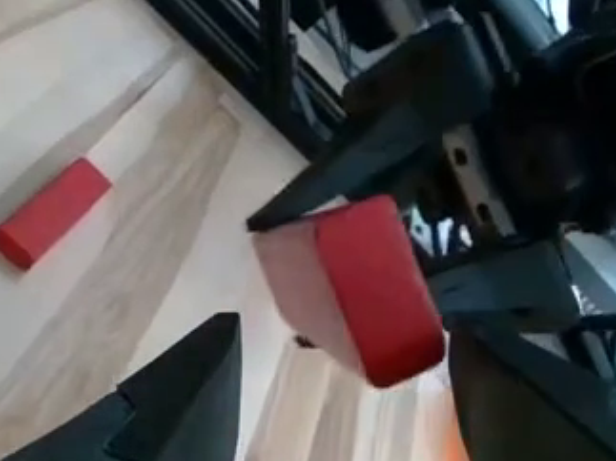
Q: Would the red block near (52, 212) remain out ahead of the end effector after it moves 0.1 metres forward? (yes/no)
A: Yes
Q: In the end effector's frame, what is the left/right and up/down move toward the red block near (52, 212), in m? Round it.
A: 0.13 metres left, 0.05 metres down
